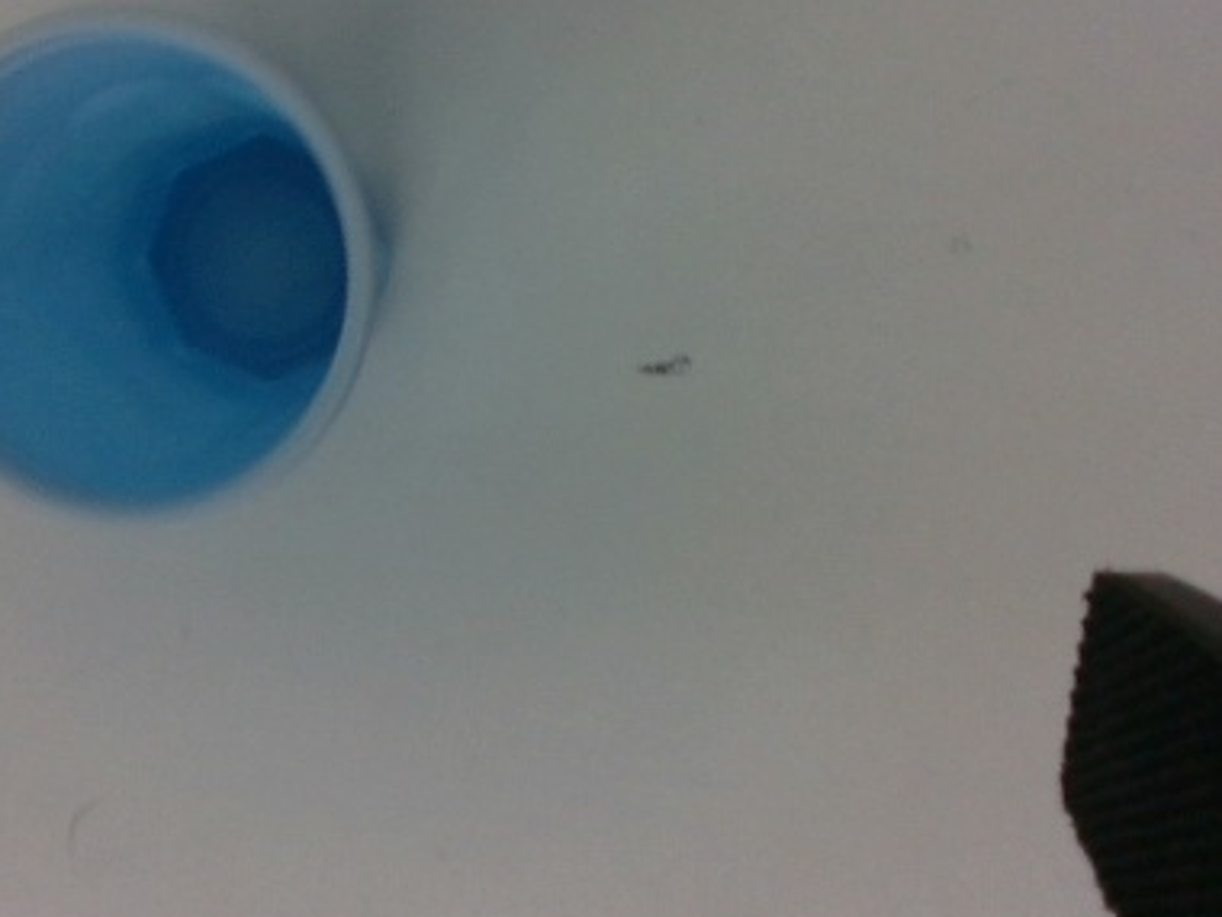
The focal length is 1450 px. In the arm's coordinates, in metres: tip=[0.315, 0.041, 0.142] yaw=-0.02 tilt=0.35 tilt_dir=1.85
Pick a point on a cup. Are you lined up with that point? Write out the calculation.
Cup: pixel (130, 259)
Spot straight below the gripper: (580, 529)
Gap right in the image ≈ -0.081 m
Gap up in the image ≈ 0.049 m
Image right, in the arm's axes = (cos(yaw), sin(yaw)) = (cos(-0.02), sin(-0.02)) = (1.000, -0.020)
Image up, in the arm's axes = (-sin(yaw), cos(yaw)) = (0.020, 1.000)
Move = gap right × image right + gap up × image up = -0.081 × (1.000, -0.020) + 0.049 × (0.020, 1.000) = (-0.080, 0.051) m
New position = tip + move = (0.315, 0.041) + (-0.080, 0.051) = (0.235, 0.092) m
Distance to move = √((-0.080)² + 0.051²) = 0.095 m
Lined up (within 0.02 m)? 0.095 ≥ 0.02, so no
